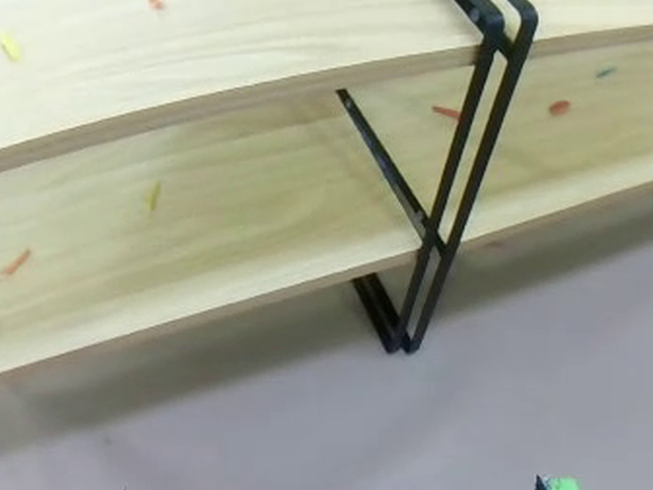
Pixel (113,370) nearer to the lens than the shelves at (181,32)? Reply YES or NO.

NO

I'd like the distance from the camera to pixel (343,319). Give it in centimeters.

Roughly 64.0 cm from the viewpoint.

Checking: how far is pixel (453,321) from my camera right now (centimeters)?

It's roughly 64.8 cm from the lens.

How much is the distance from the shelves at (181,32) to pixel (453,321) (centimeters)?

They're about 40.3 cm apart.

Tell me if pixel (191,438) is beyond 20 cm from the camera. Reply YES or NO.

YES

